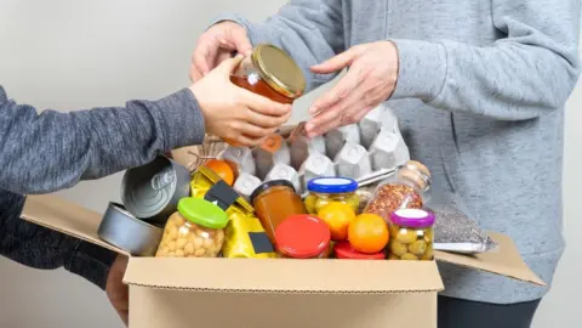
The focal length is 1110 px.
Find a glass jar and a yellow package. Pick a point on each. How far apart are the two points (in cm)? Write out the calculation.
Glass jar: pixel (269, 75), depth: about 142.7 cm
Yellow package: pixel (238, 224), depth: about 143.0 cm
Difference across the image: about 19.5 cm
Depth difference = 143.0 - 142.7 = 0.3 cm
Distance = sqrt(difference across the image^2 + depth difference^2) = sqrt(19.5^2 + 0.3^2) = 19.5 cm
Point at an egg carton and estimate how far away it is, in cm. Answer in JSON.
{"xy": [323, 153], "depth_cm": 163.8}
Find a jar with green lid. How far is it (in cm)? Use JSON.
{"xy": [194, 230], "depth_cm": 138.1}
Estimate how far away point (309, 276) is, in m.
1.311
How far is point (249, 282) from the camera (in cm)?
129.6
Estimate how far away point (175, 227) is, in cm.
139.2
